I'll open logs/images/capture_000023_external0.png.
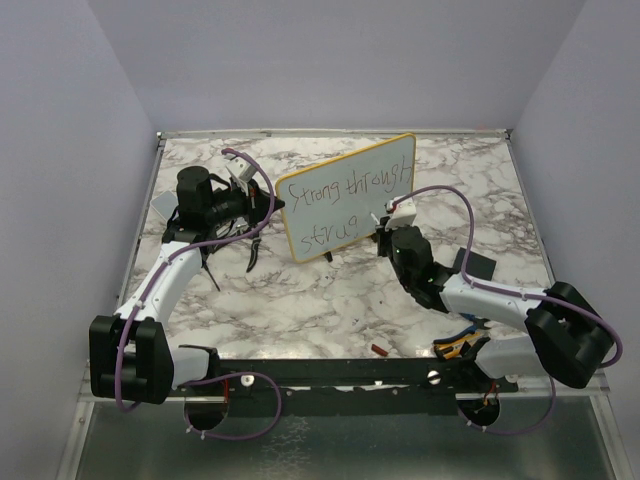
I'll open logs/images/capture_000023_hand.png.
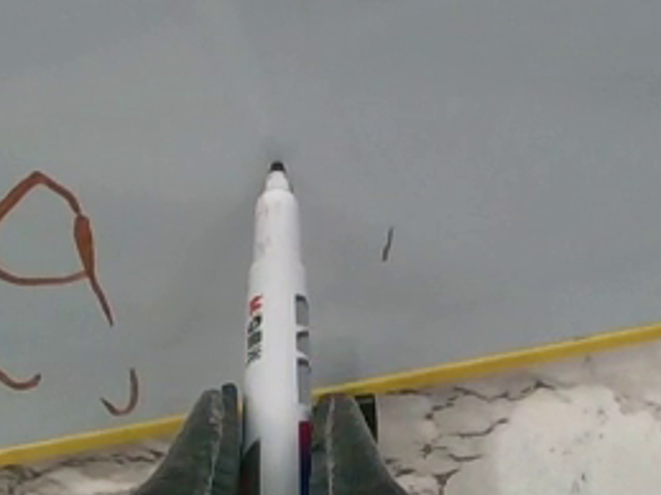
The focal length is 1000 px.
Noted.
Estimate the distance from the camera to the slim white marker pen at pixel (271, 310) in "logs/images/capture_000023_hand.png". 15.7 cm
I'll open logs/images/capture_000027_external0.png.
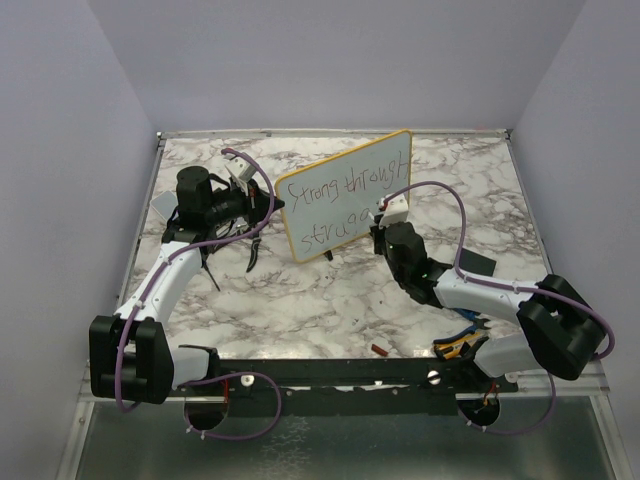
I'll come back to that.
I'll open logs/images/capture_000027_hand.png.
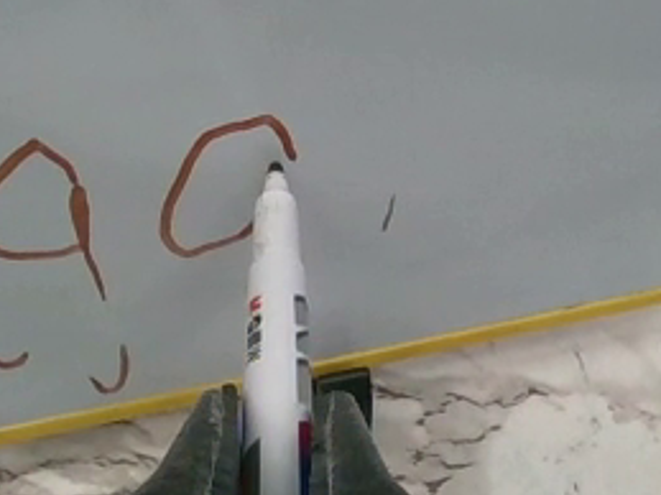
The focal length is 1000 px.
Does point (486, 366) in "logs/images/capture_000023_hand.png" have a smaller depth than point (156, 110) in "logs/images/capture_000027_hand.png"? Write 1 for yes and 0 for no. 0
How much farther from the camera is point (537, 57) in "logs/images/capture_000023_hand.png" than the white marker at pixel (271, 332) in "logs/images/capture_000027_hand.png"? 3.8 cm
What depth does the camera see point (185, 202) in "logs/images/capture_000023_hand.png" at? 19.8 cm
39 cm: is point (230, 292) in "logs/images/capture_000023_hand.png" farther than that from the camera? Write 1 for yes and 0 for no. 0
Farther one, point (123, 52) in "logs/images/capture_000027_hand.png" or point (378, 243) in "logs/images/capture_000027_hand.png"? point (378, 243) in "logs/images/capture_000027_hand.png"
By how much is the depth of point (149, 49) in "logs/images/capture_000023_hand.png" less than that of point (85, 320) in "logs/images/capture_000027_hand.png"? 4.6 cm
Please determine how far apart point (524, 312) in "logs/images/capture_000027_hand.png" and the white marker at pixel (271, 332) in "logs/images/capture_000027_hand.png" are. 12.2 cm
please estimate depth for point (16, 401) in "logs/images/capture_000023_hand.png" 23.3 cm
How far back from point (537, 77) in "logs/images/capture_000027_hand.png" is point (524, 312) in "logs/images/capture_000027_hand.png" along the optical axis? 6.3 cm
